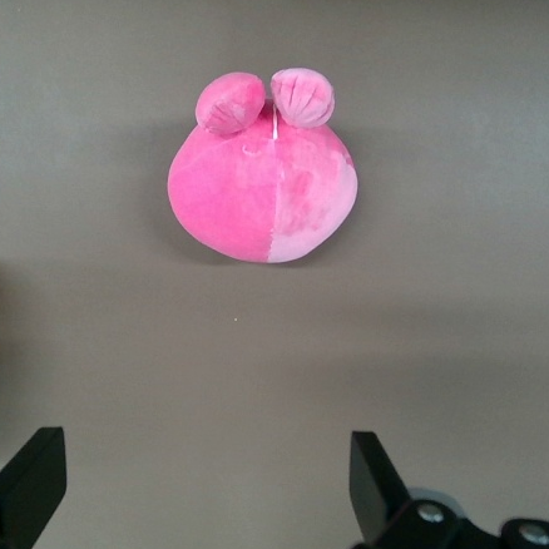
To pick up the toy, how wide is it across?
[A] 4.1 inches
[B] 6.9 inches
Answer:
B
